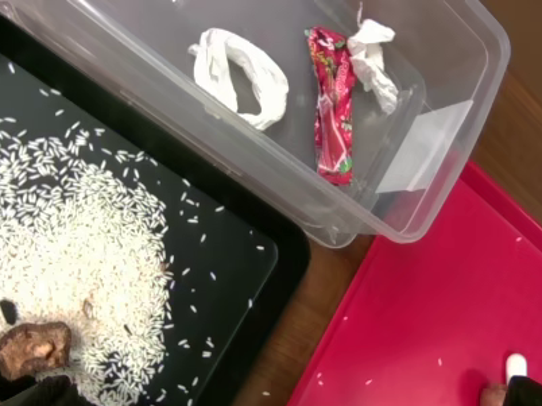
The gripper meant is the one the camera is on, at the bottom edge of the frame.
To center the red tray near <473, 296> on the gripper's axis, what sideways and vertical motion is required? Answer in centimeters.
right: 17.8 centimeters, down: 16.2 centimeters
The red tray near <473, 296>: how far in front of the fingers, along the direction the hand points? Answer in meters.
0.292 meters
